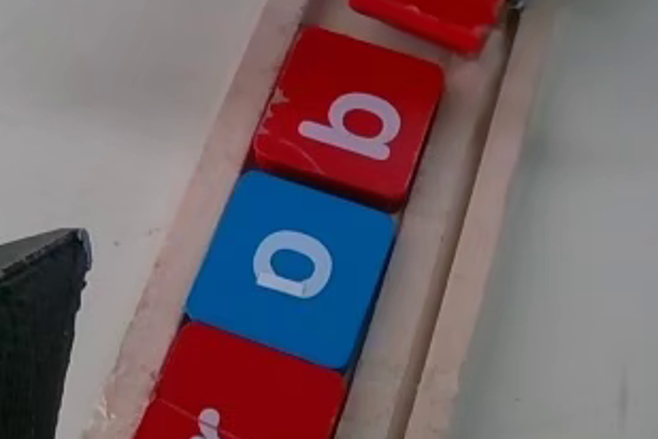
The blue block has a depth from the camera of 6 inches.
